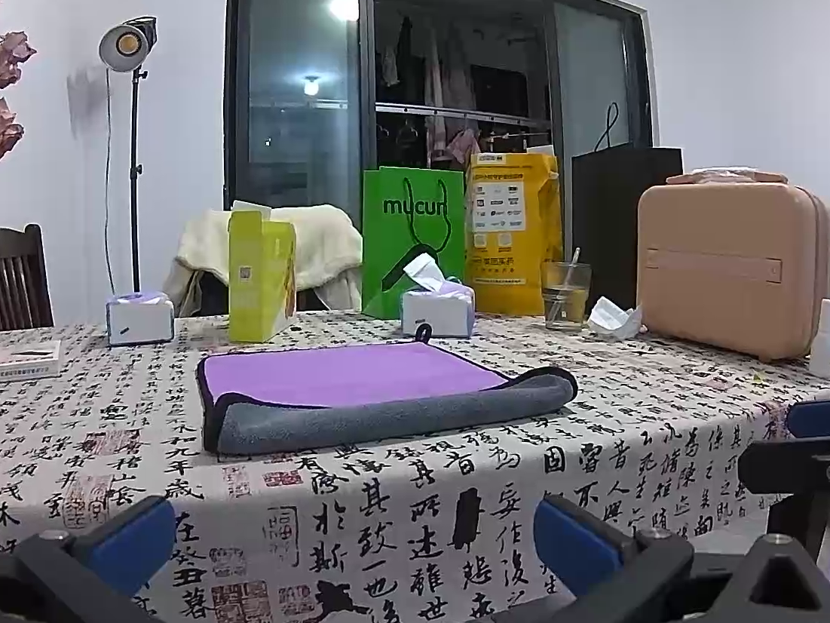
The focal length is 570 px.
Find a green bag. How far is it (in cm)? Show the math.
Position in the image: (411, 207)
Endpoints: (363, 242), (464, 242)
Apparent size = 464 - 363 = 101 px
Real size ≈ 18.6 cm
Distance = focal length * real size / apparent size = 570 * 18.6 / 101 = 105.0 cm
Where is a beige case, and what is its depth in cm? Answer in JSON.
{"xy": [737, 262], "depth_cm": 62.4}
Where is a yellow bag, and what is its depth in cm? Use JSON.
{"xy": [516, 231], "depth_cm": 101.3}
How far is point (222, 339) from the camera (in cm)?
81.5
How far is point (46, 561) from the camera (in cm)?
8.0
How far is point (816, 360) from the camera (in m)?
0.534
